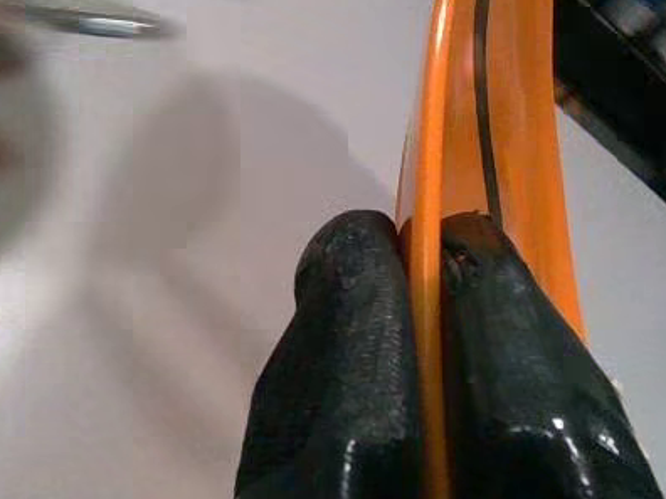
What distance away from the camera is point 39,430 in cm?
15.5

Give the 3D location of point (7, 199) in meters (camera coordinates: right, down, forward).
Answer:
(-0.090, -0.014, 0.192)

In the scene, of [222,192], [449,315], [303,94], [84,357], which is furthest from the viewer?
[303,94]

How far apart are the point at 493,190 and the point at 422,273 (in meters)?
0.135

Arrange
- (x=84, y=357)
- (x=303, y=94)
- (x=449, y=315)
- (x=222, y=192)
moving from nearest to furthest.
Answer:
(x=449, y=315), (x=84, y=357), (x=222, y=192), (x=303, y=94)

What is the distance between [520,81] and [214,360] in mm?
123

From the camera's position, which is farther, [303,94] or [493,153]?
[303,94]

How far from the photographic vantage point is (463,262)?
7.4 cm

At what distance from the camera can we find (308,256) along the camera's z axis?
80mm

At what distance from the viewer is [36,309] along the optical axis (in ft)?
0.573

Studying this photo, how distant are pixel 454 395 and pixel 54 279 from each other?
0.145 meters

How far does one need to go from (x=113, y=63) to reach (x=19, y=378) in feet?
0.487

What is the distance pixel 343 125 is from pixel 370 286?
0.290m

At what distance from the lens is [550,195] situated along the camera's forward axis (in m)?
0.218

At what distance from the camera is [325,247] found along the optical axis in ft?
0.256

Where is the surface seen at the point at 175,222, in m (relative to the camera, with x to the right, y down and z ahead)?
(-0.052, -0.009, 0.227)

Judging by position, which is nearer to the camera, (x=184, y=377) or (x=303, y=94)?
(x=184, y=377)

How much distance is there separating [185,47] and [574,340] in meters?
0.277

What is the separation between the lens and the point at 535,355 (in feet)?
0.208

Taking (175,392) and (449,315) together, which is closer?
(449,315)

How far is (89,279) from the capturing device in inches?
7.49

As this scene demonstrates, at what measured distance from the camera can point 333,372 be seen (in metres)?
0.064

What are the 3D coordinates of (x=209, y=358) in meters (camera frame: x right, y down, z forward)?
(-0.035, 0.031, 0.199)
